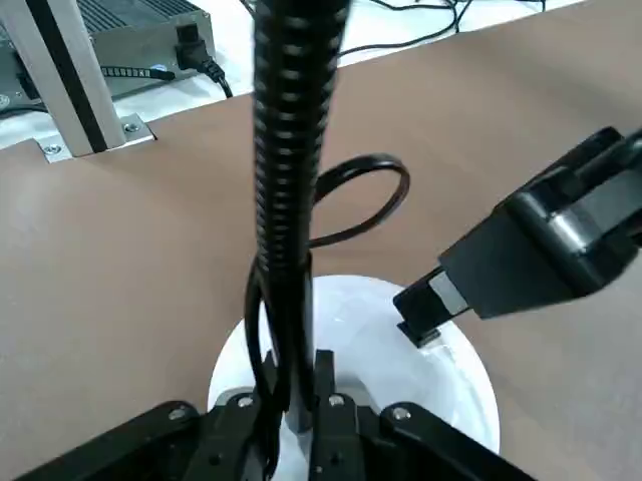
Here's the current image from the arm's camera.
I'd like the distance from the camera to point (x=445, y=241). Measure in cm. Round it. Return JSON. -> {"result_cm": 28}
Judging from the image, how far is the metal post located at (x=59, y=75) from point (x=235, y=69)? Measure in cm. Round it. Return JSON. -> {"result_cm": 21}
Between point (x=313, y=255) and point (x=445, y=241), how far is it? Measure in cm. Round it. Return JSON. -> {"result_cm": 10}
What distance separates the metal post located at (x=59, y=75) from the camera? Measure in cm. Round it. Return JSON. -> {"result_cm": 26}
